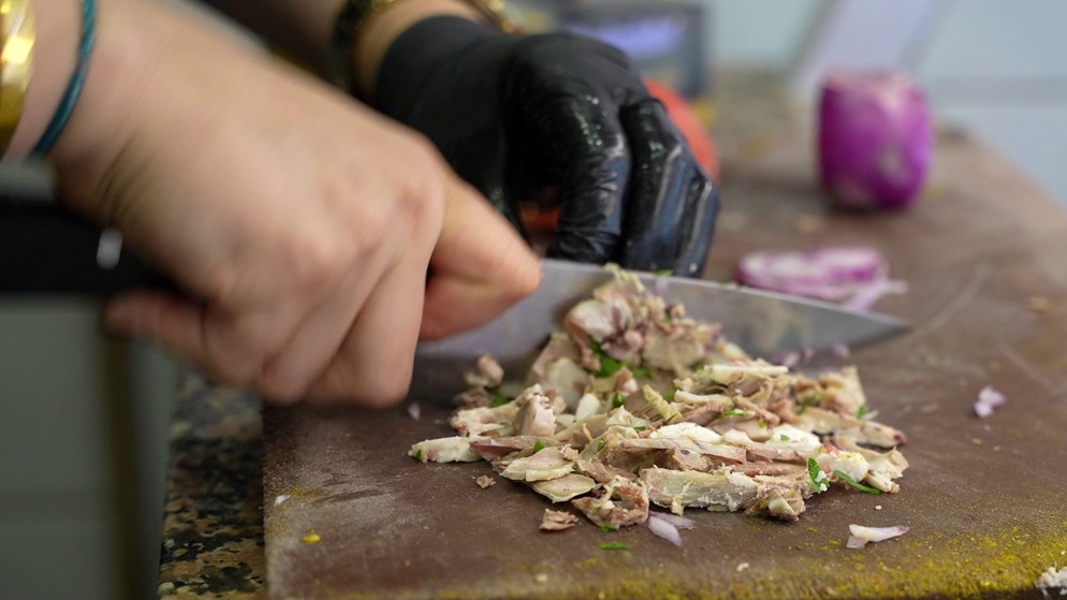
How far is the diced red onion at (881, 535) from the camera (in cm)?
95.6
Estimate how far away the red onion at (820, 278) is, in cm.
120.0
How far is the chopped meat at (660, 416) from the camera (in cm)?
103.9
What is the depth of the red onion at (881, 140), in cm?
130.2
